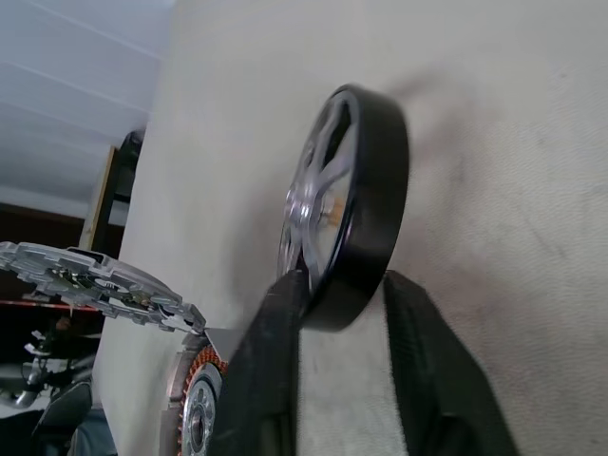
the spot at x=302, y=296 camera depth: 0.09 m
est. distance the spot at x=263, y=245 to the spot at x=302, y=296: 0.12 m
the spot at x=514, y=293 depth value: 0.09 m
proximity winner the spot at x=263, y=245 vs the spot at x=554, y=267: the spot at x=554, y=267
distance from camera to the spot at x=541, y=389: 0.08 m
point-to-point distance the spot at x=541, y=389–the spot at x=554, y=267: 0.03 m
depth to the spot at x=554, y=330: 0.08 m
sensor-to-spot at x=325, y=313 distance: 0.09 m
